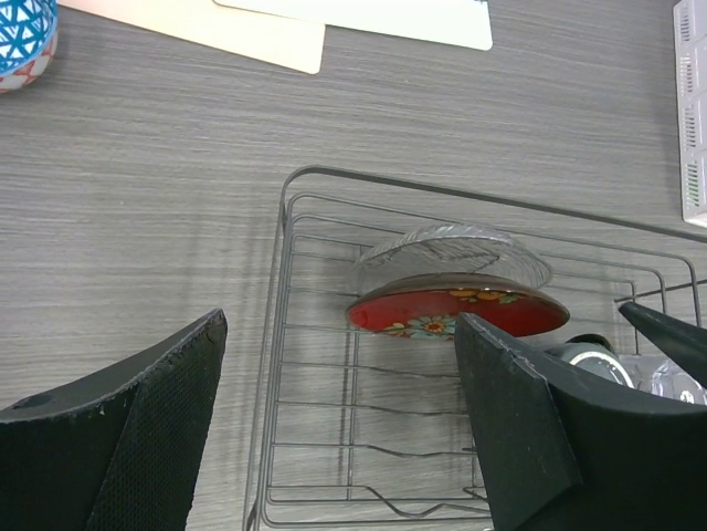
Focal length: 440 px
Input: Would it be wrong to say the part of the small blue patterned bowl @ (28,21) is in the right half of the picture?
Output: Yes
Input: Scanning this image right to left, as in Arabic, would you reach the small blue patterned bowl @ (28,21) before or after the centre?
Output: After
